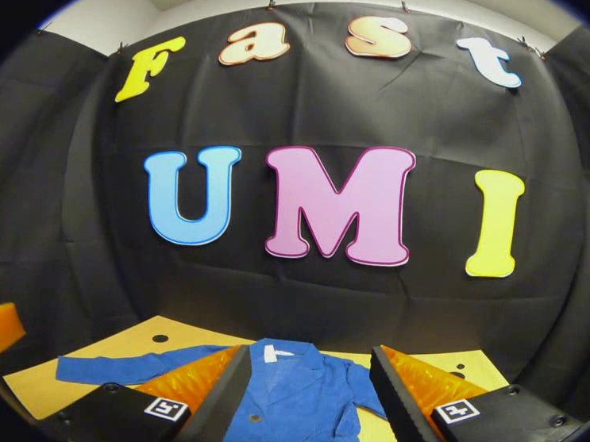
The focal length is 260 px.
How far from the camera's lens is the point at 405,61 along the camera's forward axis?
0.556 metres

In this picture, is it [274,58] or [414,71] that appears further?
[274,58]

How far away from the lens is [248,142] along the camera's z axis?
63.0 cm

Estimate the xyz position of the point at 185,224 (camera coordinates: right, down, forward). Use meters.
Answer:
(-0.311, 0.009, 0.674)

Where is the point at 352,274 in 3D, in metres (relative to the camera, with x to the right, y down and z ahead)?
(0.137, 0.147, 0.587)

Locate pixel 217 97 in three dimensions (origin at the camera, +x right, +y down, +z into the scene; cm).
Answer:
(-23.4, -42.3, 65.4)

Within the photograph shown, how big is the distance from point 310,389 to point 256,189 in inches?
21.72

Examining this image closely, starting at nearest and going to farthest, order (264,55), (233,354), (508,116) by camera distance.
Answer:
(233,354)
(508,116)
(264,55)

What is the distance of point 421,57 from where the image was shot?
1.789ft

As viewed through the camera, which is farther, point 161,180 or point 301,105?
point 161,180

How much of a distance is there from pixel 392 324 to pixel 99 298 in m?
1.014

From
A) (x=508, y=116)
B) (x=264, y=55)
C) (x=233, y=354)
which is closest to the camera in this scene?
(x=233, y=354)

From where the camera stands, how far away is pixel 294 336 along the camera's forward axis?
65.3 centimetres

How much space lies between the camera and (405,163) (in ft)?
1.753

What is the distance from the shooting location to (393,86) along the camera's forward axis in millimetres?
560

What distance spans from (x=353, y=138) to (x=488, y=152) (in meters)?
0.369

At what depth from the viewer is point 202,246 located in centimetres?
67.5

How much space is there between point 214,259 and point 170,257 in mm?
165

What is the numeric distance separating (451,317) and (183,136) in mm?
954

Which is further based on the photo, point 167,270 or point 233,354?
point 167,270

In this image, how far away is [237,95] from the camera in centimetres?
64.4

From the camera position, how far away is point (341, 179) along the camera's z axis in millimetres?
574

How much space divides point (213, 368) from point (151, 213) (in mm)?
722
